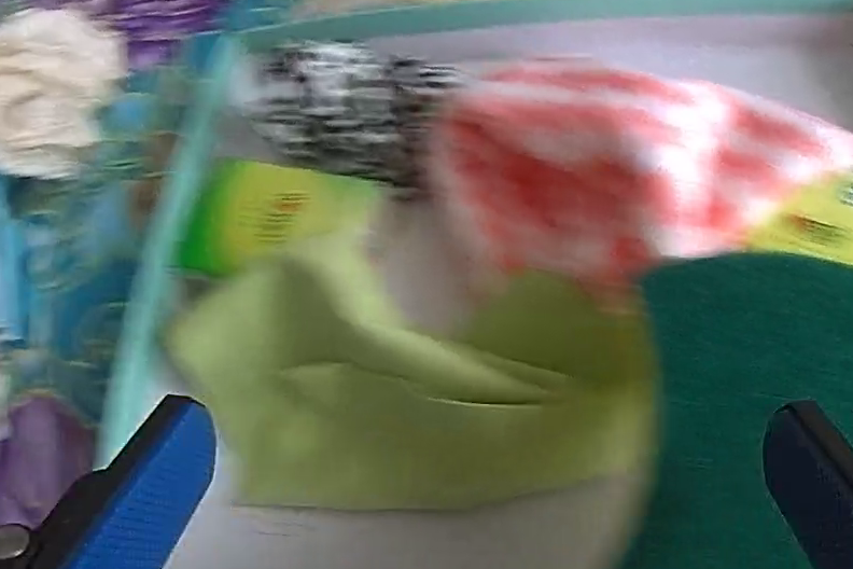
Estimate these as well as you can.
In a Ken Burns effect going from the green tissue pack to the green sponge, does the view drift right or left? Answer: right
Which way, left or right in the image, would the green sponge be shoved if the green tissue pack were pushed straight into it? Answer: right
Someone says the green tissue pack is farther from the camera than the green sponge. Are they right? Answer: yes
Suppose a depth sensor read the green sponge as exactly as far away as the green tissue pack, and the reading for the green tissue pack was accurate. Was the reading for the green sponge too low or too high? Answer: too high
